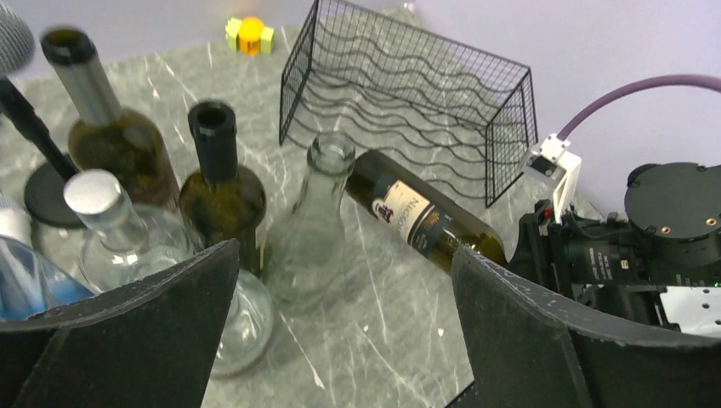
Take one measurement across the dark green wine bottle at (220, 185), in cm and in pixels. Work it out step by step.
True size ≈ 6.5 cm
Edges: (184, 182), (264, 190)
Size in the image = sqrt((264 - 184)^2 + (190 - 182)^2) = 80 px
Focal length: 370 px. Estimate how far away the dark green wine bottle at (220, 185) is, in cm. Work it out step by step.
Depth = focal length * true size / size in the image = 370 * 6.5 / 80 = 30.1 cm
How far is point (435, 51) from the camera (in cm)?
82.1
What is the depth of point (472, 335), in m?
0.123
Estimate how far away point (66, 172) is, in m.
0.438
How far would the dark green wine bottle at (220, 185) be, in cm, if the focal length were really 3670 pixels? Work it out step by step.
Depth = focal length * true size / size in the image = 3670 * 6.5 / 80 = 298.2 cm
